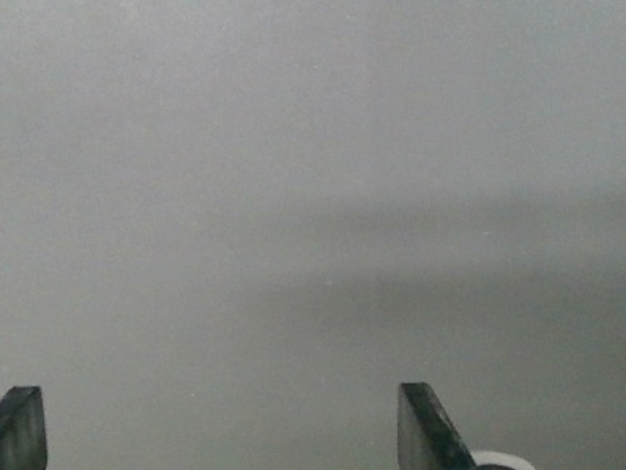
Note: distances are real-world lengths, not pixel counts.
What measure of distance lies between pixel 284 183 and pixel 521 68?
0.243m

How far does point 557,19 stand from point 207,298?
1.381ft

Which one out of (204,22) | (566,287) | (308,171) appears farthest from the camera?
(566,287)

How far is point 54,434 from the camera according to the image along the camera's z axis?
0.641 metres

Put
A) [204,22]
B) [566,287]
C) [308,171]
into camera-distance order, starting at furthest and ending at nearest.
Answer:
[566,287] → [308,171] → [204,22]

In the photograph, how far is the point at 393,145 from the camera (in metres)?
0.582

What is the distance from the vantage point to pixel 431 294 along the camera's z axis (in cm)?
62.5

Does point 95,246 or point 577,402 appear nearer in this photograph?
point 95,246

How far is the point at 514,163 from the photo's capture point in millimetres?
594

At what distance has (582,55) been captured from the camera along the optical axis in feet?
1.873

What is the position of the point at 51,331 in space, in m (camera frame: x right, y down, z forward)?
(-0.268, 0.099, 0.610)

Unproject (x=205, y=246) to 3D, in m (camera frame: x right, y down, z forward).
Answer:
(-0.106, 0.011, 0.596)

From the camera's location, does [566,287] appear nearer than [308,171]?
No

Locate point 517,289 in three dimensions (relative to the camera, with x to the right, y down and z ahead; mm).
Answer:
(202, 53, 629)

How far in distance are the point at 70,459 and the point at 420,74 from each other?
0.537 metres

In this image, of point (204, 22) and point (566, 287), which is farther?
point (566, 287)

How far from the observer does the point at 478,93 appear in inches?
22.59

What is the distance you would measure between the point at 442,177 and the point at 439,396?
0.230 metres

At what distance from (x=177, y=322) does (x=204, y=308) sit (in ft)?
0.103

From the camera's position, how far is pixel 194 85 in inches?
21.81

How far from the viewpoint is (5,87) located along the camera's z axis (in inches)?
21.34

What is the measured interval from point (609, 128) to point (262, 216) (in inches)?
13.29

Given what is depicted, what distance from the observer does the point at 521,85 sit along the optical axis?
575mm
